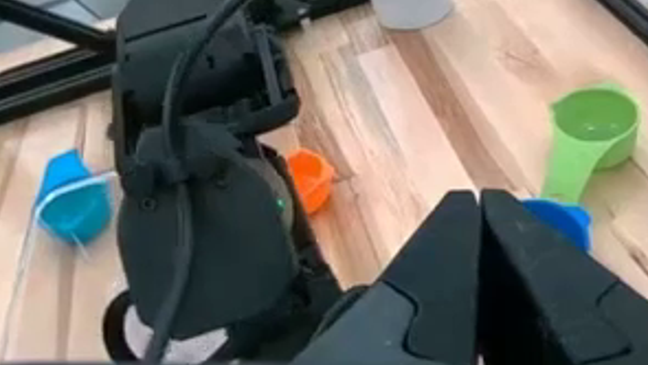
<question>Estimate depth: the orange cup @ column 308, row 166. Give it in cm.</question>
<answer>64.2 cm from the camera.</answer>
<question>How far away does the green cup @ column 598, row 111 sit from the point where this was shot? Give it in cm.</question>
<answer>That's 61.9 cm.</answer>
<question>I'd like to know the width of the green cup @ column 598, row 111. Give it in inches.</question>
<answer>Best guess: 2.5 in.</answer>
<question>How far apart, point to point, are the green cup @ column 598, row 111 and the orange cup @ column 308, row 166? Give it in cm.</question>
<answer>It's about 26.0 cm.</answer>
